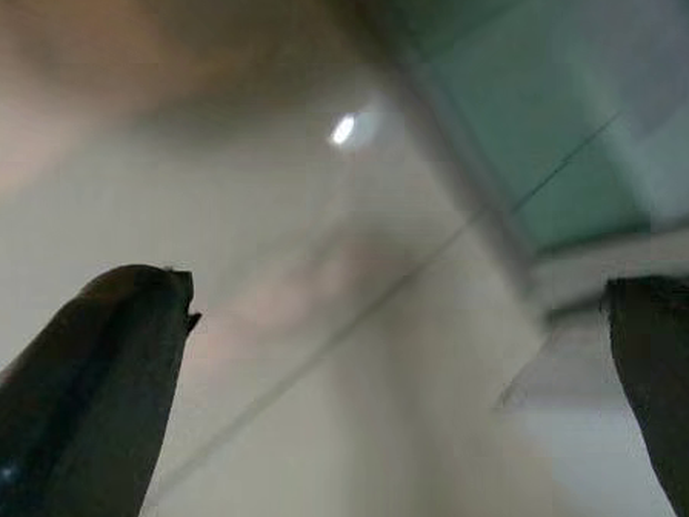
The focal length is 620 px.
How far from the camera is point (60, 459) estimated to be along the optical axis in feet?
0.203

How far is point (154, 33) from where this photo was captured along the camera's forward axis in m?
0.806

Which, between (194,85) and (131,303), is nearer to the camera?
(131,303)

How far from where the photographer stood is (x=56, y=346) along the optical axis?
0.235 feet

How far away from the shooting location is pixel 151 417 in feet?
0.290

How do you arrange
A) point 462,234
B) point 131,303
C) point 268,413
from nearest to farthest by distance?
1. point 131,303
2. point 268,413
3. point 462,234

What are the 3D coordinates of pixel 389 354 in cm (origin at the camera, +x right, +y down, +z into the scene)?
(6.0, 12.8, 83.8)

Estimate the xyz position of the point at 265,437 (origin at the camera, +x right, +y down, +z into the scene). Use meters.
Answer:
(-0.092, 0.205, 0.725)

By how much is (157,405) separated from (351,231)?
2.499 ft

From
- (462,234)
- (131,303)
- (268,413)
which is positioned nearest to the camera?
(131,303)

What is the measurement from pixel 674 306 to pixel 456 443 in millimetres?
827

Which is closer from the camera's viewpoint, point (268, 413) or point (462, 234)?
point (268, 413)

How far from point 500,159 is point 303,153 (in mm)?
264

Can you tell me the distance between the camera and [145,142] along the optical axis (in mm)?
787

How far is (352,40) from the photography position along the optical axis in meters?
0.899

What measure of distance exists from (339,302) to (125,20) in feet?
1.514

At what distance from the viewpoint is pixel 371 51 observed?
2.971ft

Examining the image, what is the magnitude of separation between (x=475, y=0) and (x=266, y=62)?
0.288 metres

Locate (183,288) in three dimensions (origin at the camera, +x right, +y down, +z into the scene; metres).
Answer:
(-0.025, 0.005, 0.097)

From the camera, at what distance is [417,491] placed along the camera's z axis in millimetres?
833

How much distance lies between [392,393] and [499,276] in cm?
24.1

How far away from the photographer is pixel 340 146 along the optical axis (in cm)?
86.4
